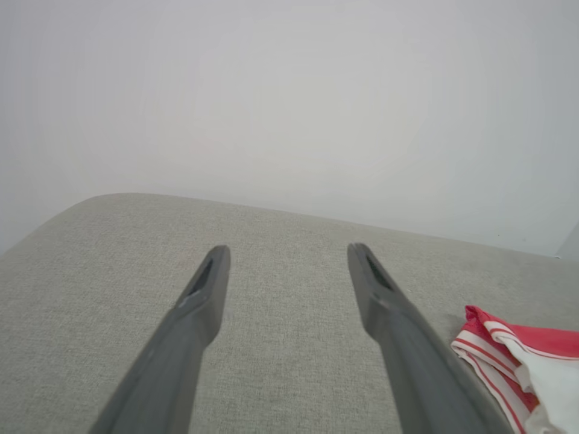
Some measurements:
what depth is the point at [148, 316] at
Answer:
25.9 cm
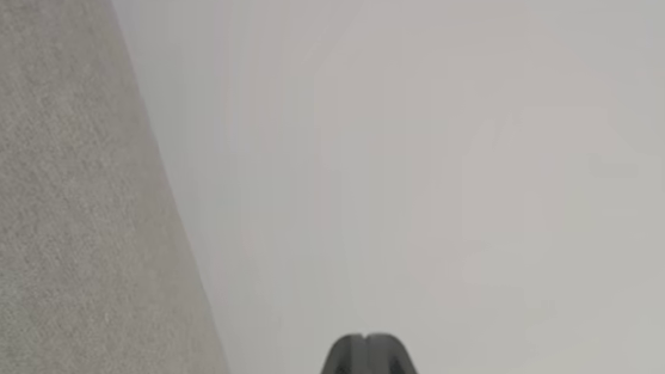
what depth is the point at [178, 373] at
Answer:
37.1 cm
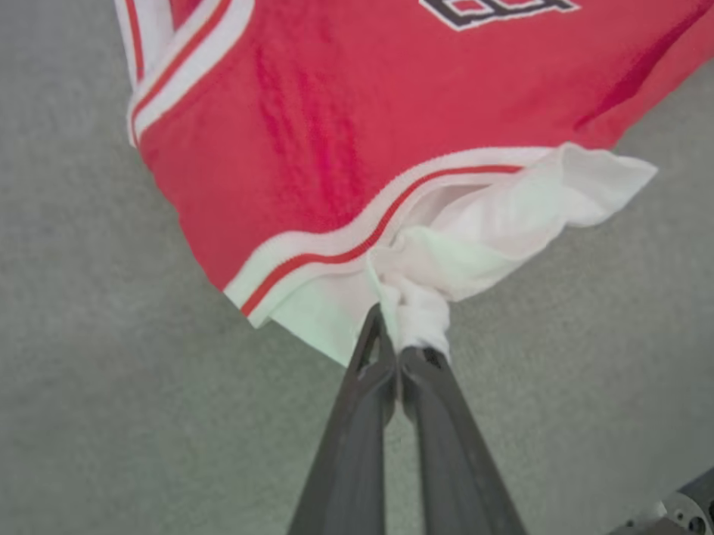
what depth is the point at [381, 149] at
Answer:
16.6 cm
